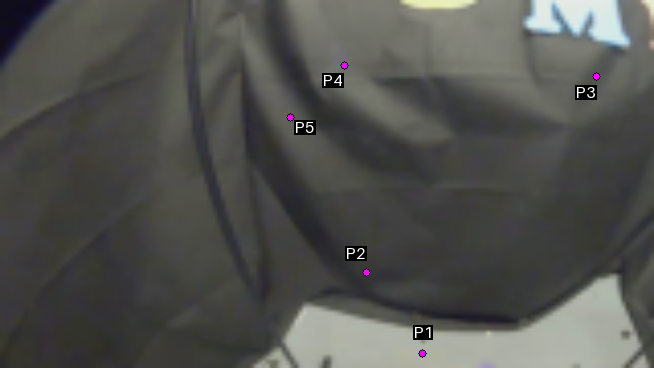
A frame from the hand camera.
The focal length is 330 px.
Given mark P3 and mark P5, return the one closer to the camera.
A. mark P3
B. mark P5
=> A. mark P3
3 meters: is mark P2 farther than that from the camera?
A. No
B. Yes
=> A. No
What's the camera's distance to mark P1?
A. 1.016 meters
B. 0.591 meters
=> A. 1.016 meters
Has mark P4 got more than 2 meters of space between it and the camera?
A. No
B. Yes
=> A. No
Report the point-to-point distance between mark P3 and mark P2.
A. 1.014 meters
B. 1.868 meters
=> A. 1.014 meters
